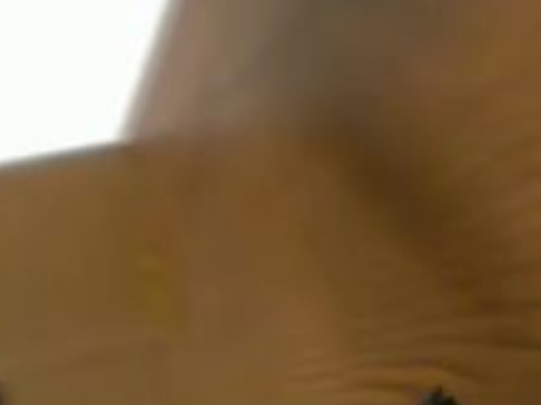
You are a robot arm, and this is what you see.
Of the surface at (114, 297) and the surface at (505, 176), the more remote from the camera is the surface at (114, 297).
The distance from the camera to the surface at (186, 45) is 63.8 cm.
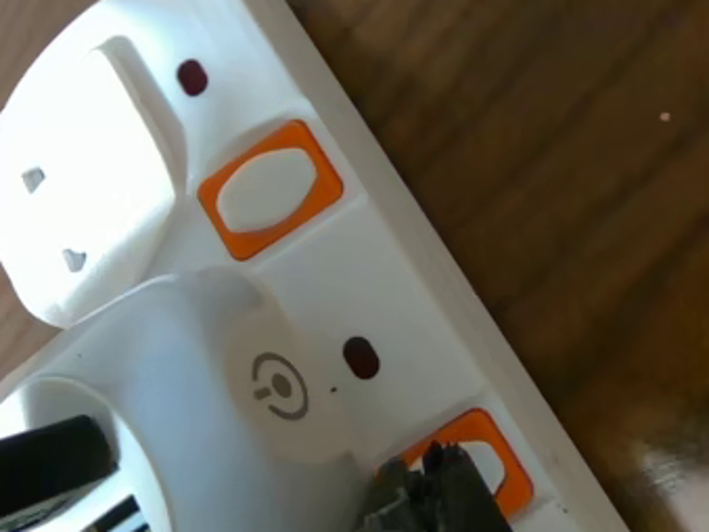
Of the surface at (95, 526) and the surface at (331, 214), the more remote from the camera is the surface at (331, 214).
The distance from the camera to the surface at (379, 417) is 10.5 cm.
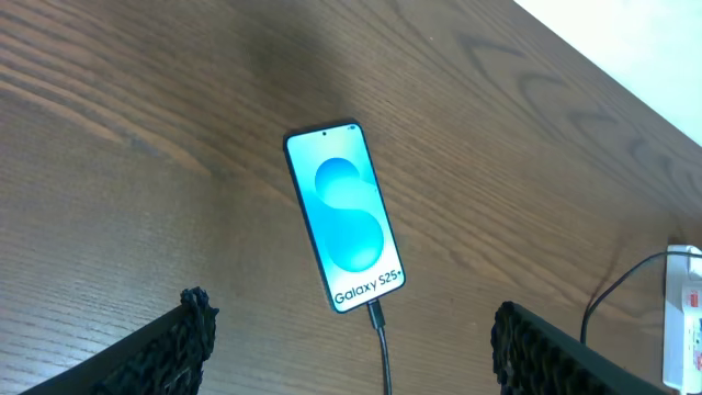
Of the surface at (550, 32) and the surface at (183, 76), the more remote from the camera is the surface at (550, 32).
The distance from the camera to the surface at (286, 68) is 31.2 cm.
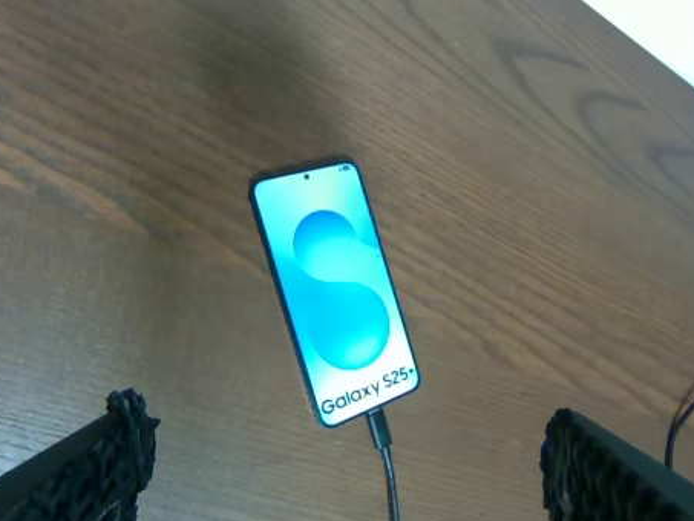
The distance from the camera to the surface at (513, 434) is 36.7 cm.
